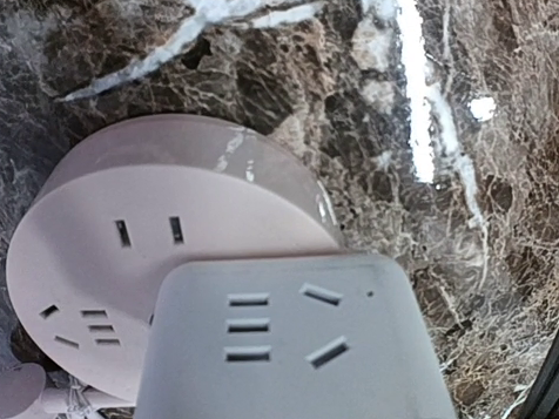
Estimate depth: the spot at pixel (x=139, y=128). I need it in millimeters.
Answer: 94 mm
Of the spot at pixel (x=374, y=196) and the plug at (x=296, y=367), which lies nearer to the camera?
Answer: the plug at (x=296, y=367)
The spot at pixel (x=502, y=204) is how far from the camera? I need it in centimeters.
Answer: 12.8 cm
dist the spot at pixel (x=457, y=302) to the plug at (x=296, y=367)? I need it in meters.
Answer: 0.117 m
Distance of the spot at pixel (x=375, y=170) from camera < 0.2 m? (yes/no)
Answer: yes
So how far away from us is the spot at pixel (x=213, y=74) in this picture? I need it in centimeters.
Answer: 9.7 cm
